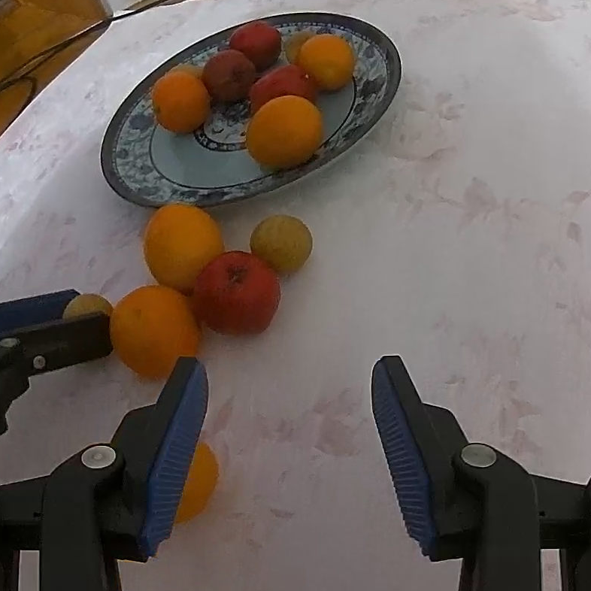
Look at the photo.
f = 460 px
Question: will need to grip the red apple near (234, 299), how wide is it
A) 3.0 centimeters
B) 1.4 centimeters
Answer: A

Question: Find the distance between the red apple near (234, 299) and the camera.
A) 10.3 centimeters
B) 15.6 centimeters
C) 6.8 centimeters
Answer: B

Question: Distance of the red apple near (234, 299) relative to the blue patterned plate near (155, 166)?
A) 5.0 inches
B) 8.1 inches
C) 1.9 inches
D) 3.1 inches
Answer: A

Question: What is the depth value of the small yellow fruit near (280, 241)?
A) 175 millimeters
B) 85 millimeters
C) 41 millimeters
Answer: A

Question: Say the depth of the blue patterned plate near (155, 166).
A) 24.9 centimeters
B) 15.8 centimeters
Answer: A

